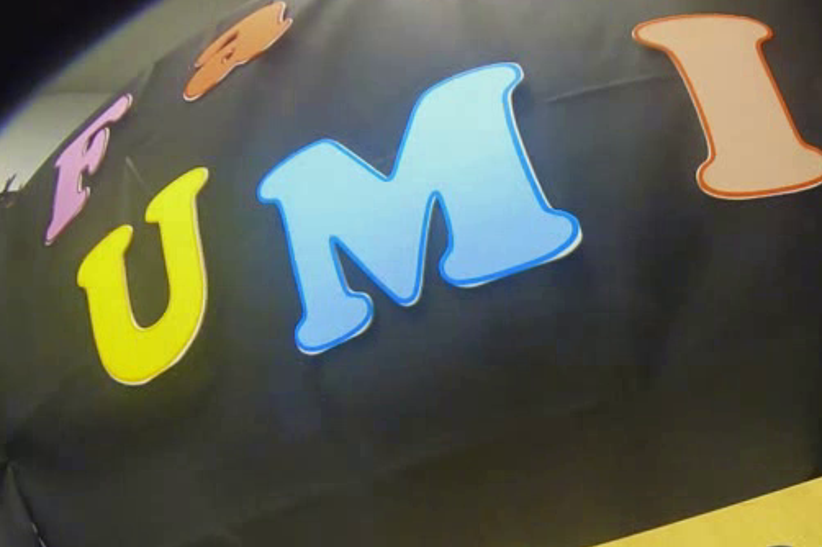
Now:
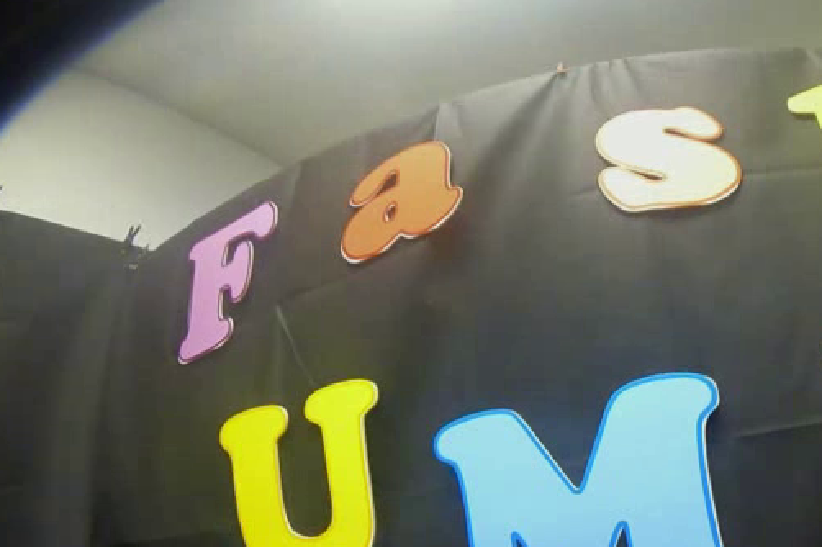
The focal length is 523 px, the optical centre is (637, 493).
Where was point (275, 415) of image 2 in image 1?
[122, 234]
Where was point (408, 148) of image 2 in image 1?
[249, 15]
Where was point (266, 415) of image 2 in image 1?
[114, 238]
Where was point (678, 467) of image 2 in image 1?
[487, 133]
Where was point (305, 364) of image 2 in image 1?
[148, 184]
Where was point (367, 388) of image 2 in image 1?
[199, 173]
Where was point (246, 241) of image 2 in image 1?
[103, 129]
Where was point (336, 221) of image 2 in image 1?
[181, 81]
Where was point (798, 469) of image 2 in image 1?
[618, 126]
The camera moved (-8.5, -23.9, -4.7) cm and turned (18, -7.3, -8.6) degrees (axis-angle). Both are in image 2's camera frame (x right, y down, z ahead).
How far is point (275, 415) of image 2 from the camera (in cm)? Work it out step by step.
Same point in image 1: (122, 234)
Lens distortion: too large to triangulate
Depth by eye ≈ 61.3 cm
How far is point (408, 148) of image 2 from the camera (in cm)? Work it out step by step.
Same point in image 1: (249, 15)
Lens distortion: too large to triangulate
Depth by eye ≈ 60.7 cm
